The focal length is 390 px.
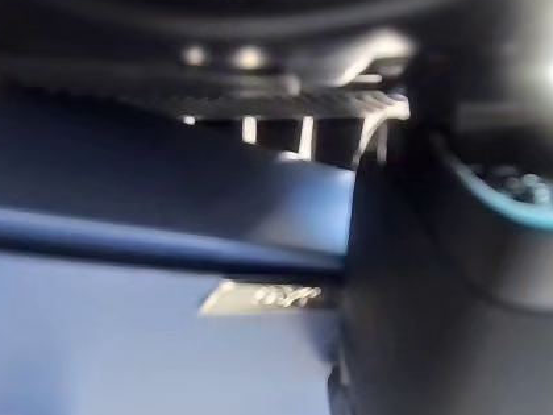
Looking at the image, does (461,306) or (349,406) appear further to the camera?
(349,406)

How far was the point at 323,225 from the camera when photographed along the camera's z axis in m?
0.085

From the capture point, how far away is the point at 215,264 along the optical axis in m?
0.072

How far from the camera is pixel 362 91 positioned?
64 mm

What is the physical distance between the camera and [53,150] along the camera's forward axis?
0.220 ft

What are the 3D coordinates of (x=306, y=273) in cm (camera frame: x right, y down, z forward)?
(0.6, 1.3, 7.9)

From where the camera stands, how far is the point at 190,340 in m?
0.079

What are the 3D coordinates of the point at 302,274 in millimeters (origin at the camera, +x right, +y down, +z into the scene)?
(5, 14, 78)

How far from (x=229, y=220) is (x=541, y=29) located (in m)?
0.056

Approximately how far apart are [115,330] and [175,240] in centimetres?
2.1

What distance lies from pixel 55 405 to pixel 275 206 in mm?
60

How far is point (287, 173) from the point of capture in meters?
0.094

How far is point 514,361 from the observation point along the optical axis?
0.177 feet

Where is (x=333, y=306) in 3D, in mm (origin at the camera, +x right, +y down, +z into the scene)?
(12, 21, 84)

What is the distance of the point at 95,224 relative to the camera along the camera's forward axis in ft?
0.201

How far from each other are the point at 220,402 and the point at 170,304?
0.113ft

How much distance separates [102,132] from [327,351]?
0.068 meters

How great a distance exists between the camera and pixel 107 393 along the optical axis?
8.0 centimetres

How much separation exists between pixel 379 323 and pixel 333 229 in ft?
0.076

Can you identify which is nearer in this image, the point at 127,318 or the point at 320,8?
the point at 320,8
